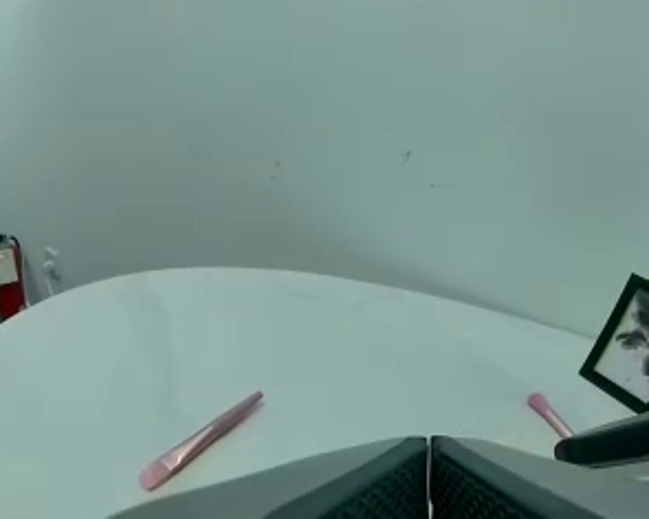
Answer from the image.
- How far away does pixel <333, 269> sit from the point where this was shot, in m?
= 0.650
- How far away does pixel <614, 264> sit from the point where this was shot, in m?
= 0.416
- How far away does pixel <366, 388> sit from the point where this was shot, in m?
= 0.307
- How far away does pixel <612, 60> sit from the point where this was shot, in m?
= 0.356
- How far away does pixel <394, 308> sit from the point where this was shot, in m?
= 0.479
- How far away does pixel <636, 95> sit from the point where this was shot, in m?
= 0.349
